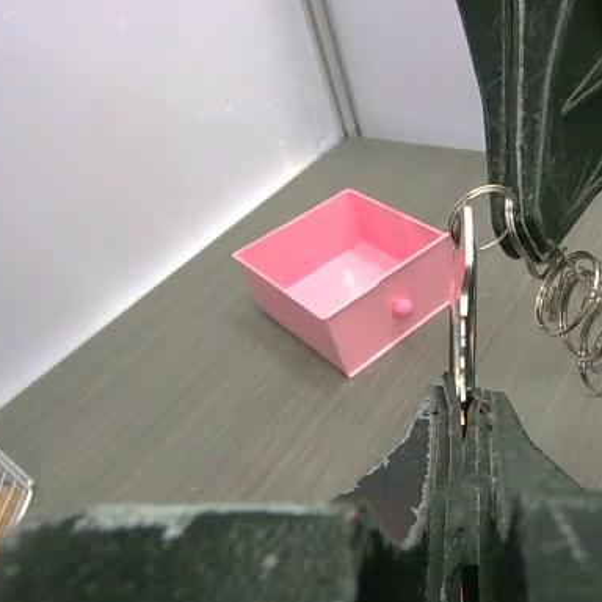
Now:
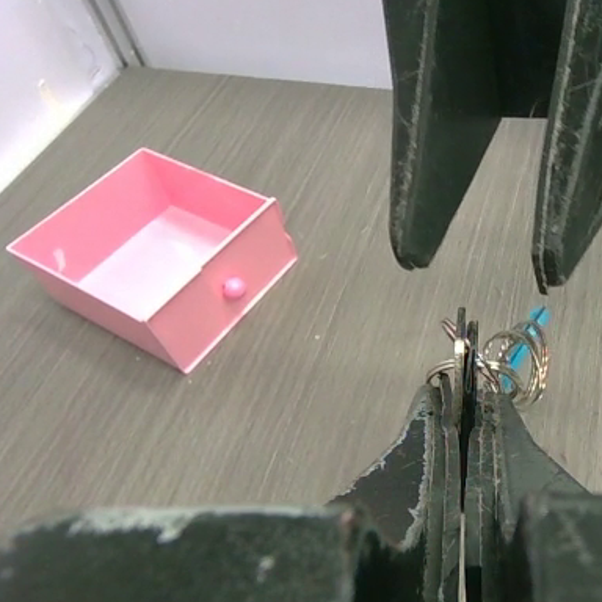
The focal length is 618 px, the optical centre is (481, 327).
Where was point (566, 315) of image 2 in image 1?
out of view
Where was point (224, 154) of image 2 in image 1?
[413, 206]
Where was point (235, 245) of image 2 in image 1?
[410, 268]
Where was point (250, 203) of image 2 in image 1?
[427, 237]
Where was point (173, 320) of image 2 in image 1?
[348, 324]
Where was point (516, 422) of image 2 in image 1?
on the gripper
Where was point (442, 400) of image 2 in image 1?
on the gripper
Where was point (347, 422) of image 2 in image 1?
hidden
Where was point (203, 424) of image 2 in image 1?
[355, 421]
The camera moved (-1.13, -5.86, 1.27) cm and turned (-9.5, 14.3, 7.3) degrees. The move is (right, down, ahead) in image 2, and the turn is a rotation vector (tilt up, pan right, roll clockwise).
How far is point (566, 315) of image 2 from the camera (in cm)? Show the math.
Match in image 1: out of view, so can't triangulate
Depth by eye ~ 52.9 cm
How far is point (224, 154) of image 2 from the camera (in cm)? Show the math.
Match in image 1: (413, 206)
Lens distortion: small
Corrected for the turn = (413, 206) rotated by (9.5, -14.3, -7.3) degrees = (217, 104)
Parallax in y = 104 - 154 = -50 px
Pixels from centre = 104 - 327 = -223 px
Depth = (focal length * move down - pixels from centre * move ahead) / parallax = (618 * (-5.86) - (-223) * 1.27) / (-50) = (-3621.48 - (-283.21)) / (-50) = -3338.27 / (-50) = 66.8 cm
